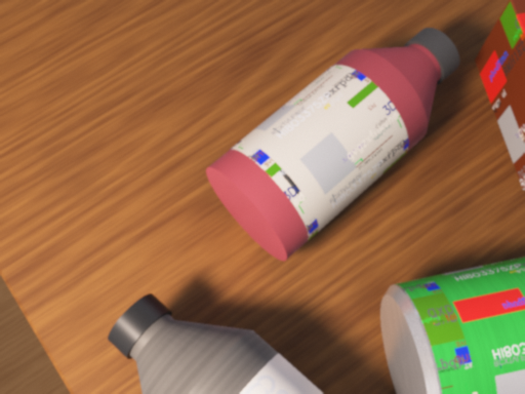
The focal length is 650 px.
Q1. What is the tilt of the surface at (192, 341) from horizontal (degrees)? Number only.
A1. 42

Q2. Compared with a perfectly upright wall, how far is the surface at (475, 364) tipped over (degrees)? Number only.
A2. 76

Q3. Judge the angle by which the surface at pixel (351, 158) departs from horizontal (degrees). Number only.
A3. 39

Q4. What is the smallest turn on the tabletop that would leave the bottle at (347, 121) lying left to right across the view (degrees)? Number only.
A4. 42

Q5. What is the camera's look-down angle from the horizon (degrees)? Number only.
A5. 70

